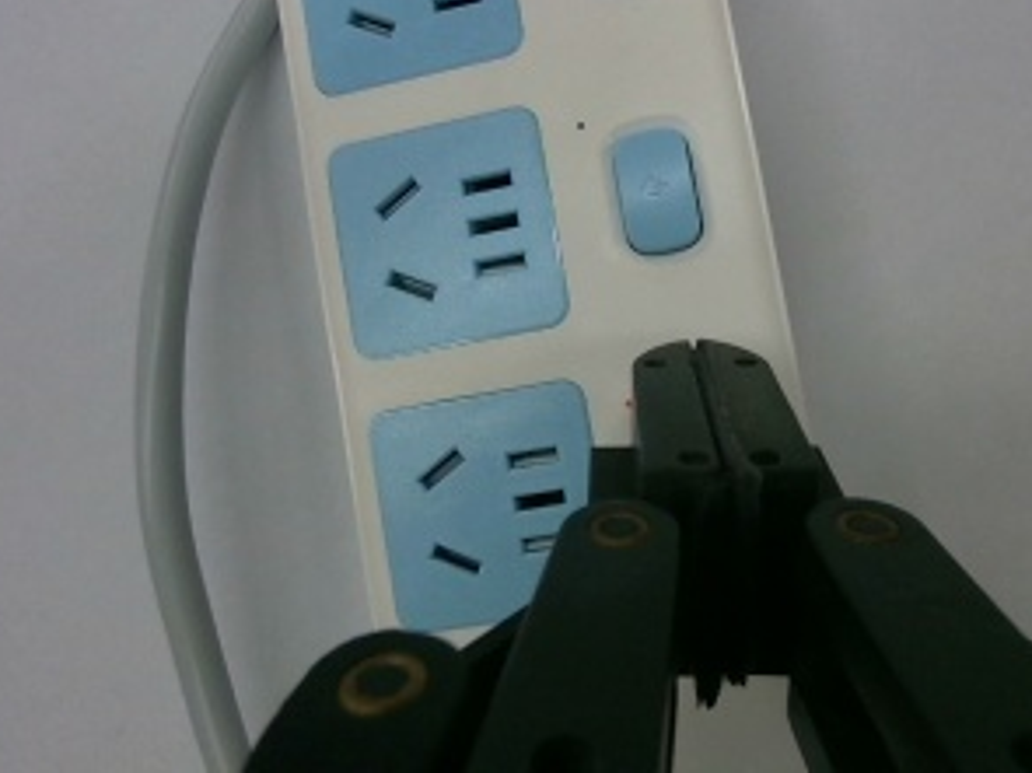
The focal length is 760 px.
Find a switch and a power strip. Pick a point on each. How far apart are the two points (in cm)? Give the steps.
Switch: at (655, 190), depth ≈ 11.2 cm
Power strip: at (732, 197), depth ≈ 11.2 cm
Difference in the image plane ≈ 1.1 cm
Depth difference = 11.2 − 11.2 = 0.0 cm
Distance = √(difference in the image plane² + depth difference²) = √(1.1² + 0.0²) = 1.1 cm
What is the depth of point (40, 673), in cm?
15.2
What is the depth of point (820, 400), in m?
0.138
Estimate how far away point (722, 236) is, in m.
0.112
